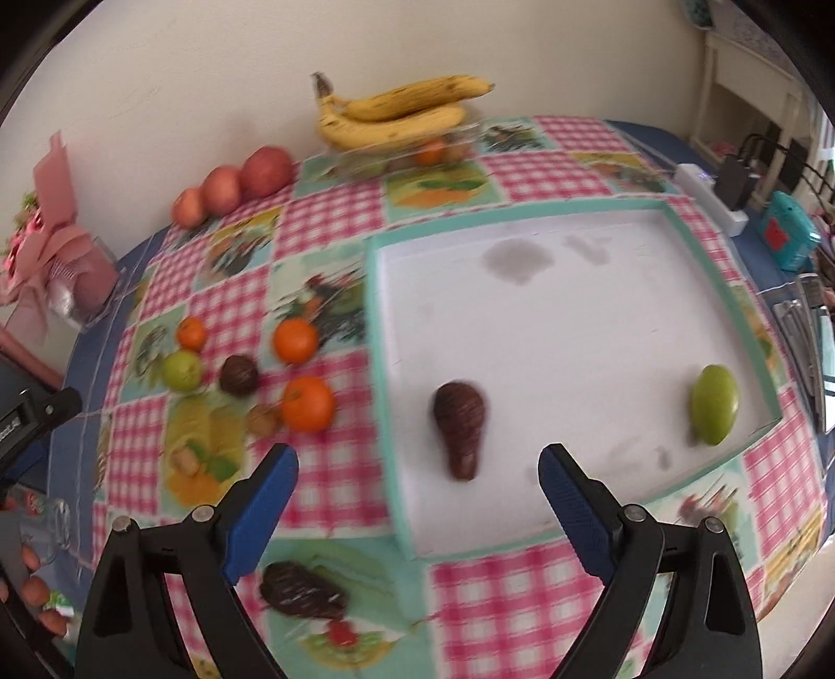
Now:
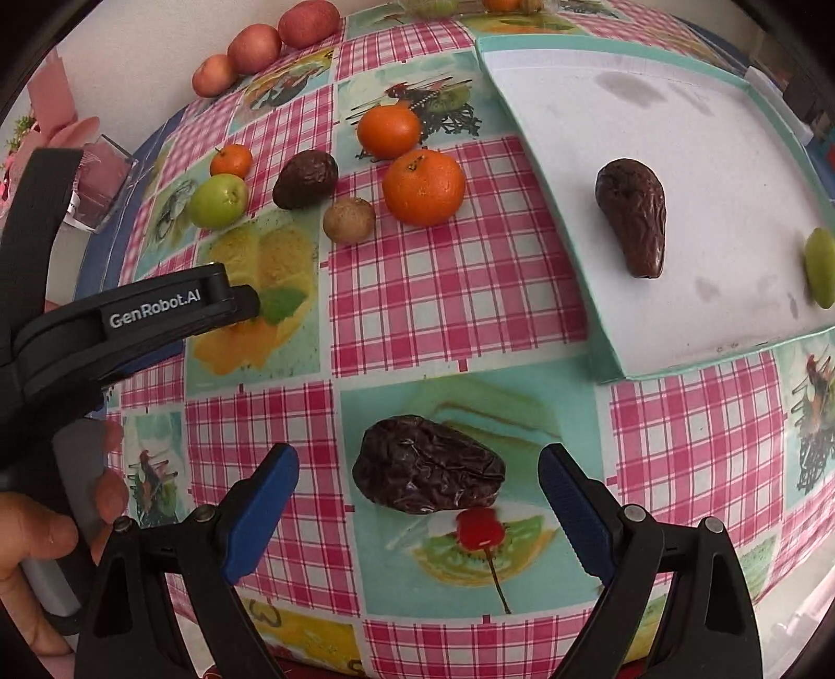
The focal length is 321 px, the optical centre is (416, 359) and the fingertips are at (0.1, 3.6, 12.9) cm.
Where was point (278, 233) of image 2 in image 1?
[222, 411]
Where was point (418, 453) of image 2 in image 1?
[291, 584]
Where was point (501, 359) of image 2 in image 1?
[354, 532]
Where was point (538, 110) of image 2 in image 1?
[412, 314]
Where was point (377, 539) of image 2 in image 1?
[281, 629]
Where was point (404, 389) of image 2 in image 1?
[291, 543]
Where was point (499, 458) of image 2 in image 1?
[345, 594]
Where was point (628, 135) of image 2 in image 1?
[494, 326]
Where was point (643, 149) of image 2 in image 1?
[505, 339]
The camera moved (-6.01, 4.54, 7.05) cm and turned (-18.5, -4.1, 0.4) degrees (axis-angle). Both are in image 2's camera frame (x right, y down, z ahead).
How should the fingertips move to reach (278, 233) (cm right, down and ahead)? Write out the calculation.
In image 1: (222, 411)
Lens distortion: too large to triangulate
Depth ≈ 17.5 cm
Right of the camera ≈ -8.5 cm
Down from the camera ≈ -7.8 cm
From the fingertips = (right, down, depth) − fingertips = (-8.5, -7.8, 17.5) − (0.1, 3.6, 12.9) = (-8.6, -11.4, 4.6) cm
Is that point where the fingertips would close? no
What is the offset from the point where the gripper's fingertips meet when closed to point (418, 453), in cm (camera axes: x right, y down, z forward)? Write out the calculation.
In image 1: (291, 584)
Lens distortion: too large to triangulate
Depth ≈ 10.6 cm
Right of the camera = (x − centre x) × depth ÷ focal length = (418 − 416) × 10.6 ÷ 321 = 0.1 cm
Down from the camera = (y − centre y) × depth ÷ focal length = (453 − 359) × 10.6 ÷ 321 = 3.1 cm
From the fingertips = (right, down, depth) − fingertips = (0.1, 3.1, 10.6) − (0.1, 3.6, 12.9) = (0.0, -0.5, -2.3) cm
Is that point where the fingertips would close? maybe
